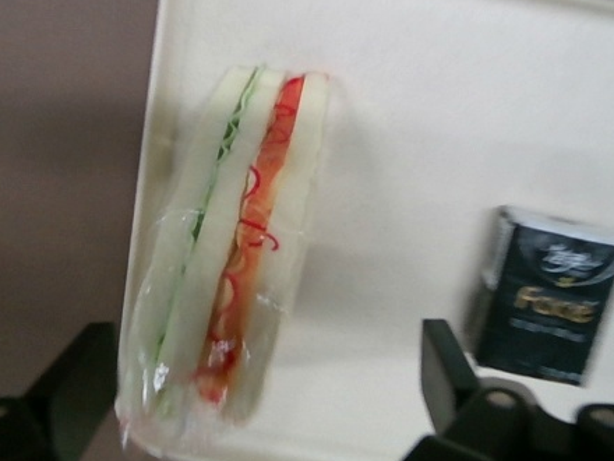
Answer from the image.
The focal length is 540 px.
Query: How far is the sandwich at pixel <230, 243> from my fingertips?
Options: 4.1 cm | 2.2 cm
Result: 4.1 cm
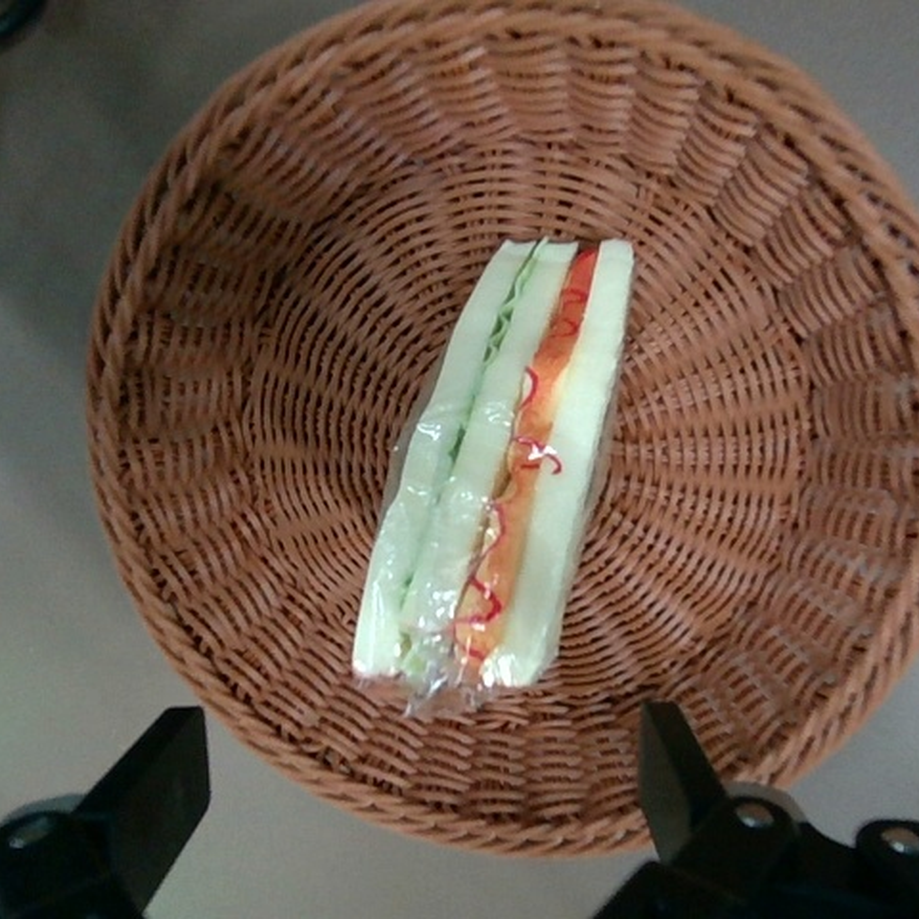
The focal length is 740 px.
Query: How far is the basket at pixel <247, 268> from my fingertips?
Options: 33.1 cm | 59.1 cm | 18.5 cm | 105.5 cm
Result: 18.5 cm
